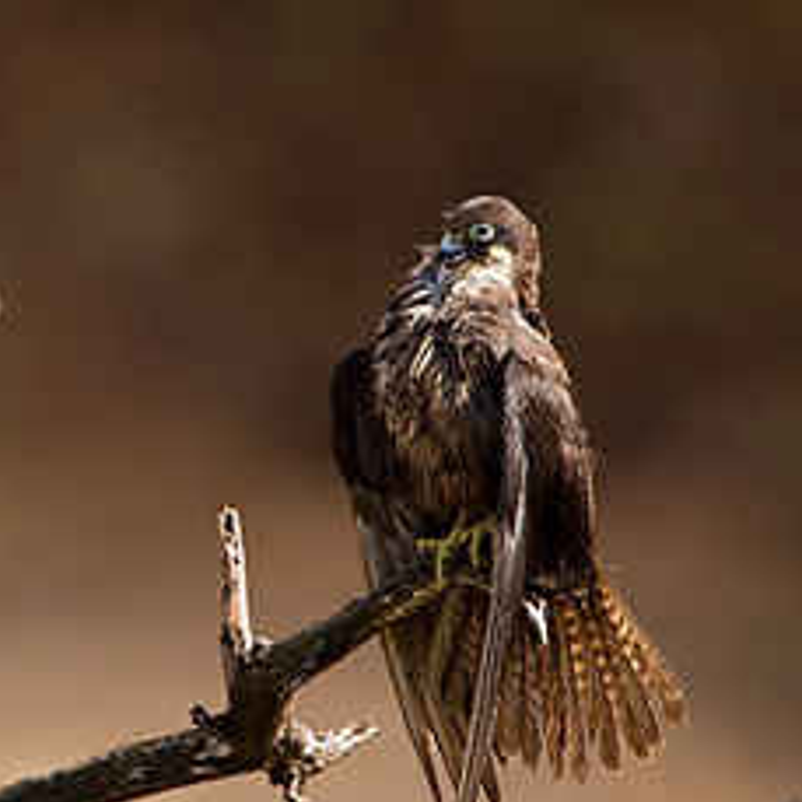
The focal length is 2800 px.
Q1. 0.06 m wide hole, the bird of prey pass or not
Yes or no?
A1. no

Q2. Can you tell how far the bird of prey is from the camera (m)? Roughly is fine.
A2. That's 1.5 m.

